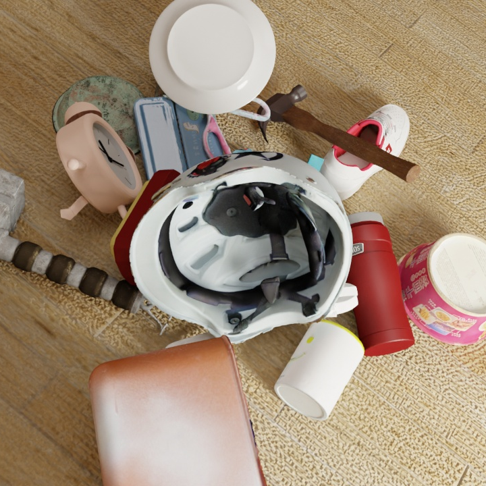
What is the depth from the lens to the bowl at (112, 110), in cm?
95.3
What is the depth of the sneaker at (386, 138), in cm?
102.3
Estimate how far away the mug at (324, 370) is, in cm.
82.1
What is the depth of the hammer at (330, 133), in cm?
94.8
